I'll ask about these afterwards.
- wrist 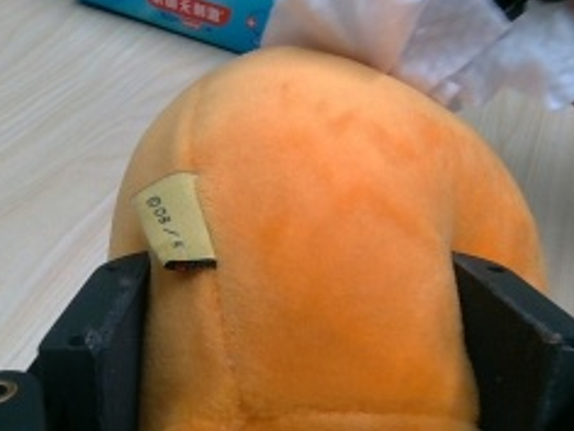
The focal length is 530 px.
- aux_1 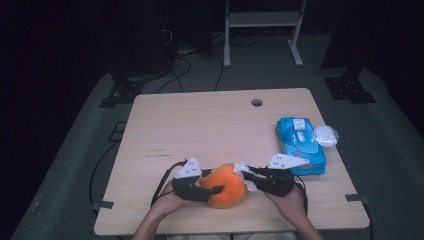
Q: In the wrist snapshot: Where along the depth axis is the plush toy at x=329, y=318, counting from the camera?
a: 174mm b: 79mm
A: b: 79mm
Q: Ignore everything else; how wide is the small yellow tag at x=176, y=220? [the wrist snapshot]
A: 10mm.
